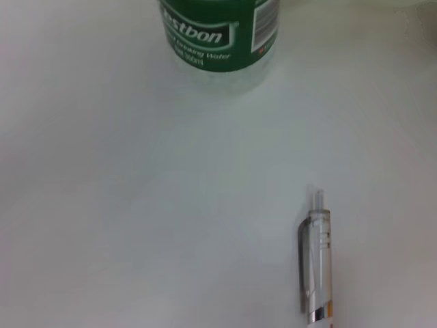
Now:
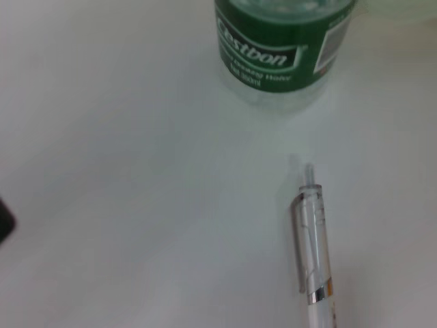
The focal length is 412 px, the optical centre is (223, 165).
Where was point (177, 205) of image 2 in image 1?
[131, 184]
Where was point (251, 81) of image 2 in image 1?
[195, 61]
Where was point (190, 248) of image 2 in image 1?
[144, 224]
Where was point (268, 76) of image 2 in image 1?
[208, 55]
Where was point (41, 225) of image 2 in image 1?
out of view
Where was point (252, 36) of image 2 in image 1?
[187, 14]
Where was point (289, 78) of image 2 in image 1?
[228, 56]
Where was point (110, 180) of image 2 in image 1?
[65, 162]
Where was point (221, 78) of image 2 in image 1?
[172, 62]
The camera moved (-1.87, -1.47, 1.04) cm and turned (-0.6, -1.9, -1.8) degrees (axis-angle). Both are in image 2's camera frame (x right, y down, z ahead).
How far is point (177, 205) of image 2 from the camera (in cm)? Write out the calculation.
In image 1: (131, 184)
Lens distortion: small
Corrected for the turn = (131, 184) rotated by (0.6, 1.9, 1.8) degrees = (145, 177)
Disparity in x = 145 - 177 = -32 px
Pixels from centre = 145 - 223 = -78 px
Depth = (focal length * move right - pixels from centre * move ahead) / disparity = (412 * (-1.87) - (-78) * 1.04) / (-32) = (-770.44 - (-81.12)) / (-32) = -689.32 / (-32) = 21.5 cm
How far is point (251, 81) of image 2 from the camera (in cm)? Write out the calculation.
In image 1: (195, 61)
Lens distortion: small
Corrected for the turn = (195, 61) rotated by (0.6, 1.9, 1.8) degrees = (212, 56)
Disparity in x = 212 - 251 = -39 px
Pixels from centre = 212 - 223 = -11 px
Depth = (focal length * move right - pixels from centre * move ahead) / disparity = (412 * (-1.87) - (-11) * 1.04) / (-39) = (-770.44 - (-11.44)) / (-39) = -759 / (-39) = 19.5 cm
